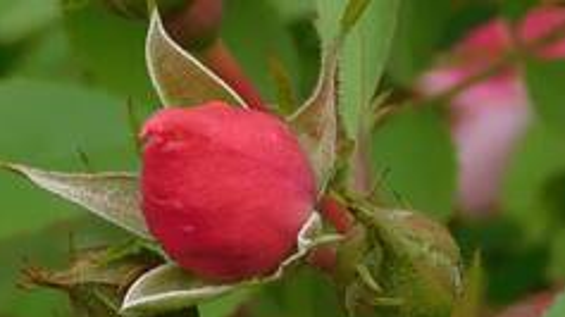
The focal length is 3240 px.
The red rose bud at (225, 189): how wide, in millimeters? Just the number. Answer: 19
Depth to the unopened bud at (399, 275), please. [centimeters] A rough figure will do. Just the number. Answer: 33
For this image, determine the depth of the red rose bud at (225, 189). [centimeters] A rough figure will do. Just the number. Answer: 31
